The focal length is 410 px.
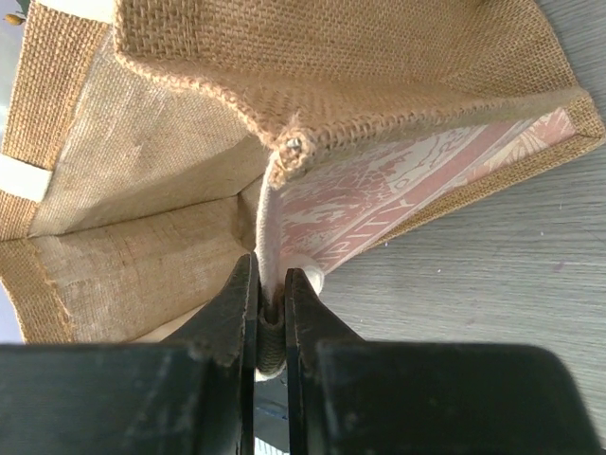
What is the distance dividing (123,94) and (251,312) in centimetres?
17.4

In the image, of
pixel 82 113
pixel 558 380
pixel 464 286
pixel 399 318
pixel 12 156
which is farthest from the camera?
pixel 399 318

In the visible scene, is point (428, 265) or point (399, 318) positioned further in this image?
point (399, 318)

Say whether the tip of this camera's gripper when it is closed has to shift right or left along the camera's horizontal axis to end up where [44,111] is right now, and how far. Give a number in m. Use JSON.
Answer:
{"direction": "left", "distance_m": 0.130}

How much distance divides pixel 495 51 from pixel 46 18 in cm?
23.4

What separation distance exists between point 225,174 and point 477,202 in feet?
0.69

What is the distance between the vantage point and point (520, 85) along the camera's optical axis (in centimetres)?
24.7

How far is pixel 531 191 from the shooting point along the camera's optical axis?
0.27 m

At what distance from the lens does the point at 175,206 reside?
0.39 metres

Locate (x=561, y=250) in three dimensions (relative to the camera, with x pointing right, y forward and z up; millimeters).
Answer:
(162, 262, -15)

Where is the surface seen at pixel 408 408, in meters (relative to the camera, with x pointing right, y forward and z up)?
(0.008, 0.031, -0.014)

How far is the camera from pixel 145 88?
0.726ft

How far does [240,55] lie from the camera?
0.387 ft

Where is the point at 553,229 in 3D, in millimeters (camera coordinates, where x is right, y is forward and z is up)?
(158, 264, -2)

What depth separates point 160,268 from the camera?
0.35 m

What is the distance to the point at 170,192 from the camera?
0.35m

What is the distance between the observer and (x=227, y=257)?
413mm

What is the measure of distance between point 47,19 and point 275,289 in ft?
0.50

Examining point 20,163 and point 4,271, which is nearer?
point 20,163

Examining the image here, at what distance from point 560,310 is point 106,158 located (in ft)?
1.01

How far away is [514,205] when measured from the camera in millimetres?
278

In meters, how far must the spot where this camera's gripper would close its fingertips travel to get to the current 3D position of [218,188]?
0.27

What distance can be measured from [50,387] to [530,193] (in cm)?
29.4

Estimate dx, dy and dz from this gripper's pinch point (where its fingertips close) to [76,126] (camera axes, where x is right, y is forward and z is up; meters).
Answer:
(-0.121, 0.080, 0.076)

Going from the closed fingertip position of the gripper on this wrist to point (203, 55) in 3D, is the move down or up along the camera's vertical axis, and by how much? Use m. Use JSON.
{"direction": "up", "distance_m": 0.065}

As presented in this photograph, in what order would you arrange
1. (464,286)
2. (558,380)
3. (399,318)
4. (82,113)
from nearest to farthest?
(558,380), (82,113), (464,286), (399,318)

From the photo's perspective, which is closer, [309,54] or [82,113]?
[309,54]
